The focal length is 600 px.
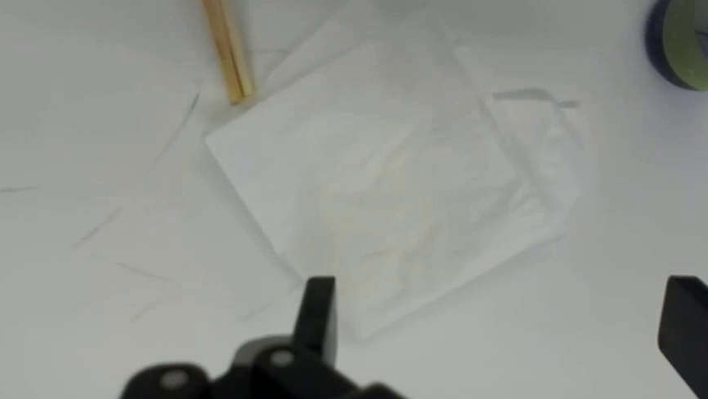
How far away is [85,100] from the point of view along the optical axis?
0.857 ft

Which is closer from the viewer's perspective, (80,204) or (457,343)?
(80,204)

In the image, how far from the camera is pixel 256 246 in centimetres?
27.4

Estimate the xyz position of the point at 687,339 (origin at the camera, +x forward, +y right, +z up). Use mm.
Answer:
(142, 81, -34)

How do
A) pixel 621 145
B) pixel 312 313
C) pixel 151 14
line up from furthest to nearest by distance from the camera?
pixel 621 145
pixel 151 14
pixel 312 313

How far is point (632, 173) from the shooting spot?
0.920ft

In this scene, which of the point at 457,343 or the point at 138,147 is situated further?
the point at 457,343

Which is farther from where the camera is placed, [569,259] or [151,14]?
[569,259]

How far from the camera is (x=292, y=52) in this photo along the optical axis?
263 mm

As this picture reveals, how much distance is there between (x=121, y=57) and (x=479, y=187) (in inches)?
6.33

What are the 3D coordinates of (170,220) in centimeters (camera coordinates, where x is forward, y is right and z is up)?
(27.1, -8.1, -1.0)

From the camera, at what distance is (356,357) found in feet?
0.937

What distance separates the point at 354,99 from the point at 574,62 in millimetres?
101

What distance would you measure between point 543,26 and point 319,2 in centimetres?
9.9

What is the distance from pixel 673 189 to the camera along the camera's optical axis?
283 millimetres

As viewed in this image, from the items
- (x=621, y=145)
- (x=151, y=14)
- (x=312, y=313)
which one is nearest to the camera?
(x=312, y=313)

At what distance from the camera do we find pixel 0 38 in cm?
25.6

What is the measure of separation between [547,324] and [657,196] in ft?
0.266

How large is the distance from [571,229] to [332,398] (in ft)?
0.708

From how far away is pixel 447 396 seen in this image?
0.956 feet

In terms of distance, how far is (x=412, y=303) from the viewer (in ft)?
0.868

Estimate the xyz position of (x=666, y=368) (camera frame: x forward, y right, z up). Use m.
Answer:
(0.297, 0.160, -0.087)

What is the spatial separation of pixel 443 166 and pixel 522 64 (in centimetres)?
5.8
